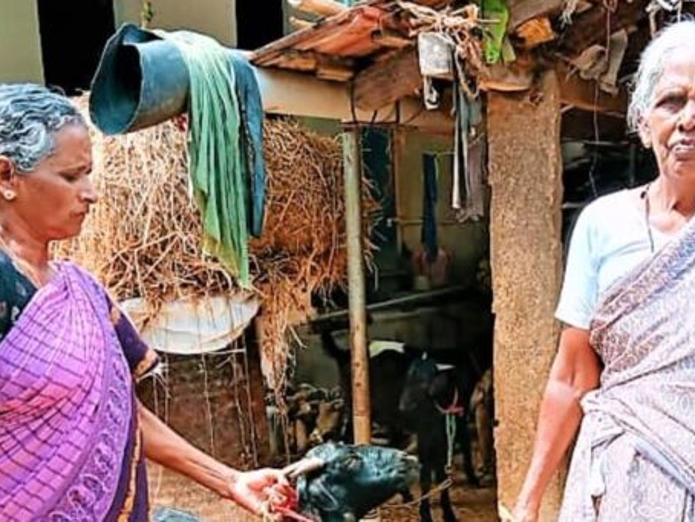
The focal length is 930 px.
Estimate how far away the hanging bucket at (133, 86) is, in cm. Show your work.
Edges: (126, 24), (126, 133)
Physical size ~ 29.6 cm
Size in pixels = 133 - 24 = 109 px
Distance = focal length * physical size / size in pixels = 930 * 29.6 / 109 = 252.6 cm
